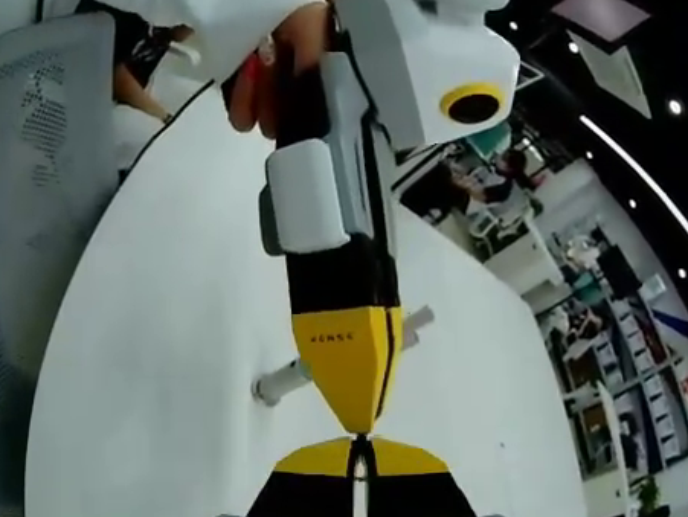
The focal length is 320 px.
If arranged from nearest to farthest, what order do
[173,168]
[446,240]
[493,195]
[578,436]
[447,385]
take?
[173,168] → [447,385] → [446,240] → [493,195] → [578,436]

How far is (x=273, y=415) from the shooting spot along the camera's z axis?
22.9 cm

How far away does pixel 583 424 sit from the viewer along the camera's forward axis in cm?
316.1

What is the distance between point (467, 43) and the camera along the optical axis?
93 millimetres

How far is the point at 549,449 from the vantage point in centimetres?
54.6

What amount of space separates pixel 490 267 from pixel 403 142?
3.556 m

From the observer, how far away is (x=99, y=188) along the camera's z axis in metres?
0.224

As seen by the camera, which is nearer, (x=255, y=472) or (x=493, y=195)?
(x=255, y=472)

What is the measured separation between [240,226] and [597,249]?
4798 millimetres

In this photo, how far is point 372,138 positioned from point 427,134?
28 millimetres

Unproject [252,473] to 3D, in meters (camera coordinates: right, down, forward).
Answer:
(-0.066, 0.151, 0.187)

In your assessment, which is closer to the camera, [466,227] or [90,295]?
[90,295]

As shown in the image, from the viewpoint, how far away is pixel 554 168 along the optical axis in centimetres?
502.2

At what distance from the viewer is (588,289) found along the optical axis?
10.093 feet

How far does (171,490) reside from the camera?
0.472ft

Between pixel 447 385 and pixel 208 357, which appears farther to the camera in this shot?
pixel 447 385

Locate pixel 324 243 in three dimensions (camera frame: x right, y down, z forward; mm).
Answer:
(-6, -4, 92)

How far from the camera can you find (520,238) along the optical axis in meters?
3.166

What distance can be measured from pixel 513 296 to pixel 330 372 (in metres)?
0.994

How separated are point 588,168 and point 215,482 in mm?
6712

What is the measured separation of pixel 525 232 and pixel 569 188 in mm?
2846

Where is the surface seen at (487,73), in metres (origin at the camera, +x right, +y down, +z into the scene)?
(0.054, -0.073, 0.101)

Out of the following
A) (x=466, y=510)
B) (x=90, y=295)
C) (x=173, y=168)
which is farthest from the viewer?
(x=173, y=168)
